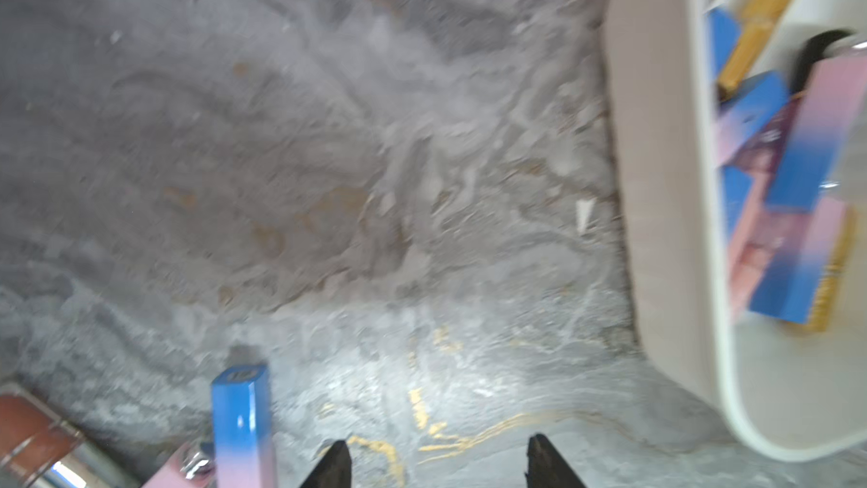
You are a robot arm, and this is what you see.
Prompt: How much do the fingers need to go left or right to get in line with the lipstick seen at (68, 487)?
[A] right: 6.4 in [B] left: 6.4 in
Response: [B]

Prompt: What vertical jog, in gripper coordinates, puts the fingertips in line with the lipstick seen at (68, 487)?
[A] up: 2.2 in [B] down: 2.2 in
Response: [B]

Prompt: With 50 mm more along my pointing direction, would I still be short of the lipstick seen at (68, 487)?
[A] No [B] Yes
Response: [A]

